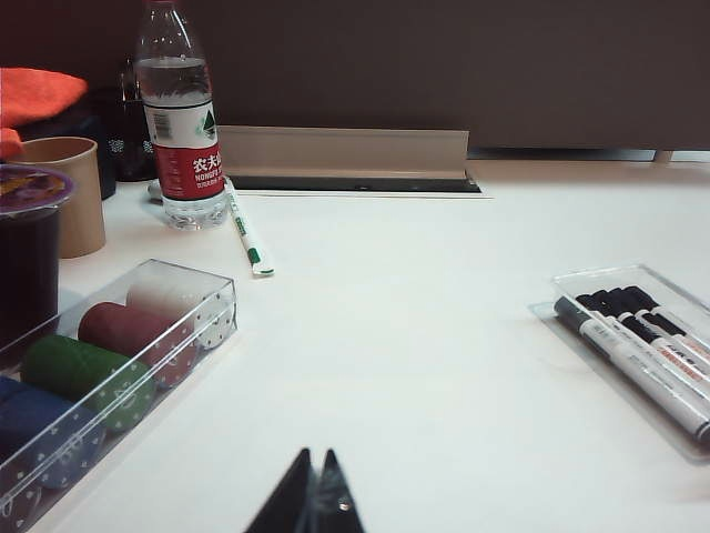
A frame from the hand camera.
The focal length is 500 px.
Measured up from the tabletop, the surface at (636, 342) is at 16mm.
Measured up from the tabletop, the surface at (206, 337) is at 15mm.
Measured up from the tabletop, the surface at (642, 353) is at 17mm.
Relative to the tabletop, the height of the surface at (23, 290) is 51mm.
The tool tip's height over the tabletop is 148mm.
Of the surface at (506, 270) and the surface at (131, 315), the surface at (506, 270) is lower.
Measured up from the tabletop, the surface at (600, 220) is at 0mm.
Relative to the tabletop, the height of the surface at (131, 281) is 36mm.
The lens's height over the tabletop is 228mm.
